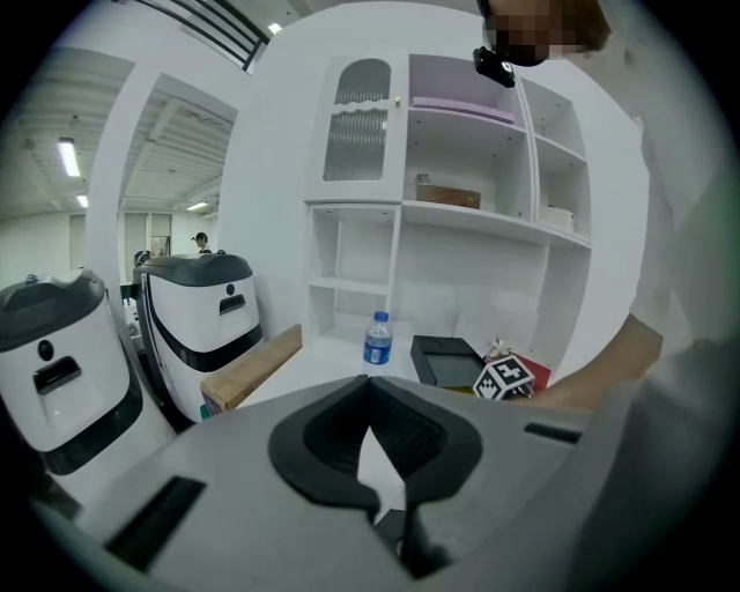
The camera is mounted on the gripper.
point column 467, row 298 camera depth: 72cm
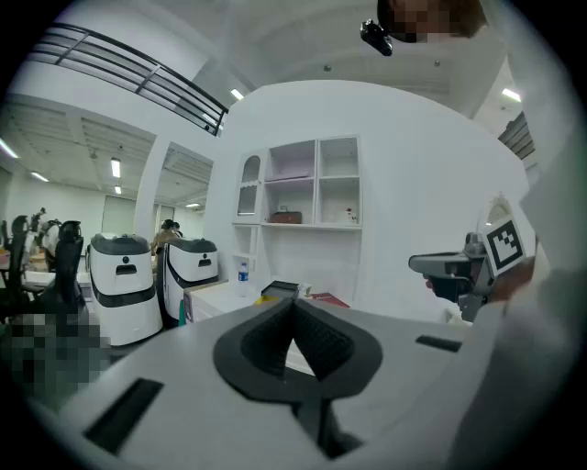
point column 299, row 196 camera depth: 117cm
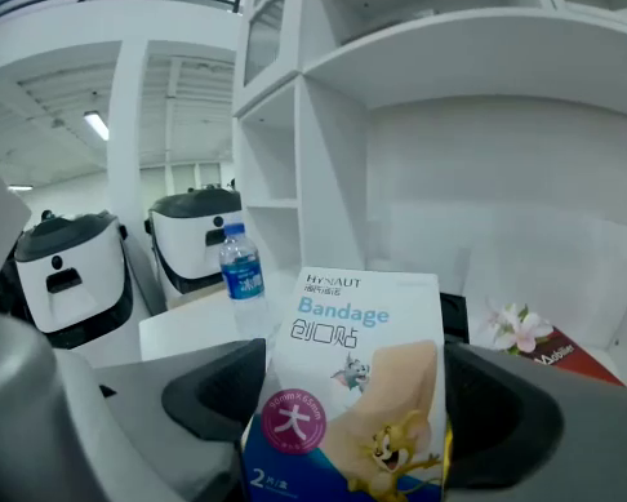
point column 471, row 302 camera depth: 40cm
